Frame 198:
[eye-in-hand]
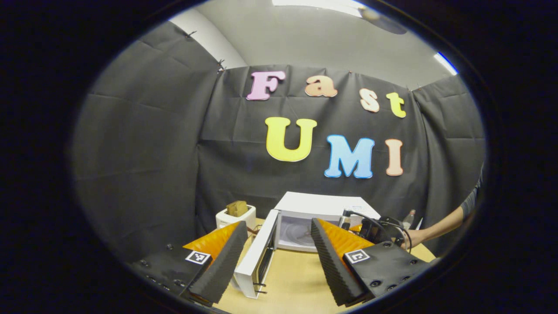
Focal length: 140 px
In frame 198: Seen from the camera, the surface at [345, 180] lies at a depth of 885 mm.
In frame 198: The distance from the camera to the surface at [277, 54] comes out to 1882 mm.
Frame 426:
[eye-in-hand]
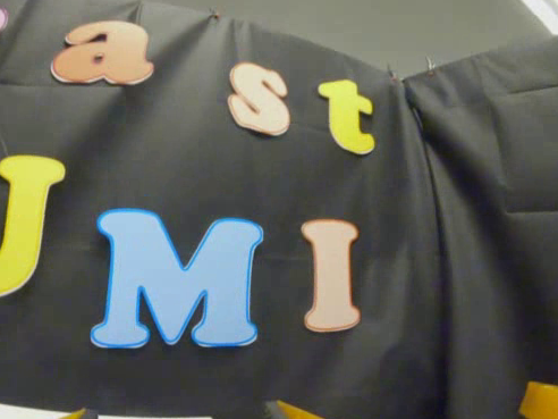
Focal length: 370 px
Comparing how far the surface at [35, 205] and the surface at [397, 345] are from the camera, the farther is the surface at [397, 345].
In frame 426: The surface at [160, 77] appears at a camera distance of 836 mm.
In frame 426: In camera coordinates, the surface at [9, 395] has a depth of 462 mm.
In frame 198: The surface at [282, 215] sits 495 mm from the camera.
